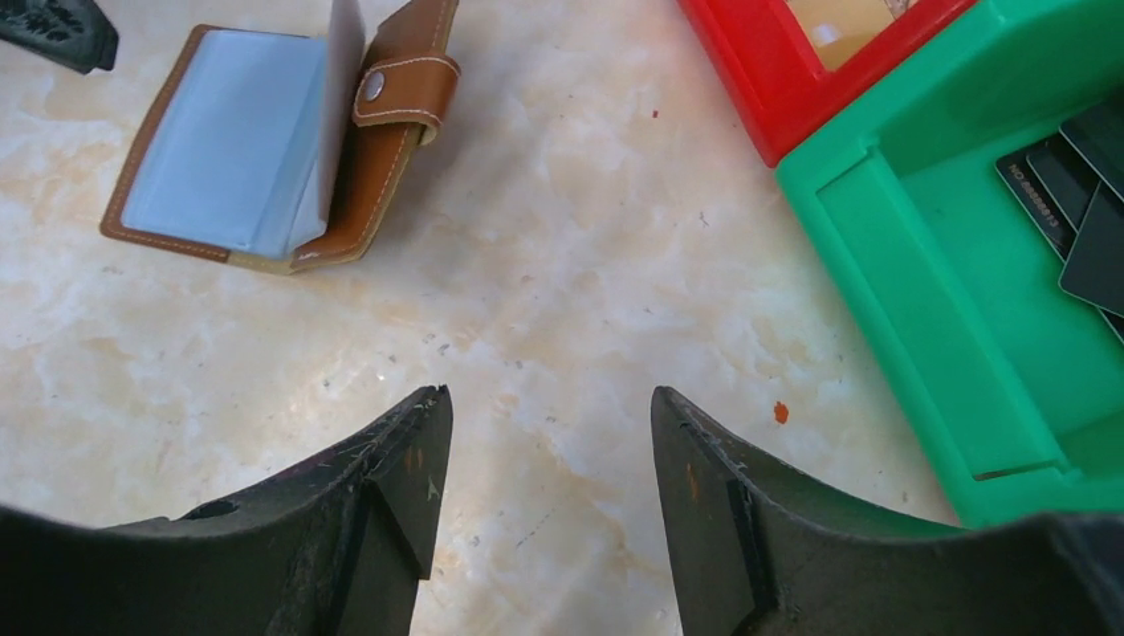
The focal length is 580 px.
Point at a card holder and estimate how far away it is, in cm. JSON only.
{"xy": [224, 182], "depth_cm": 22.5}
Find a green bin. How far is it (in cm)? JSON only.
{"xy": [1001, 354], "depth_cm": 14.5}
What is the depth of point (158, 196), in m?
0.23
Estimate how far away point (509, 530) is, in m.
0.19
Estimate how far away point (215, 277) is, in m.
0.22
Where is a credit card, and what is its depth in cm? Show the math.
Position in the image: (1067, 178)
Opposite edges: (1044, 145), (1088, 206)
Size in pixels = √((1088 - 1044)² + (206 - 145)²) = 75 px
Physical size ≈ 2.4 cm
Depth = focal length · physical size / size in pixels = 580 · 2.4 / 75 = 18.6 cm
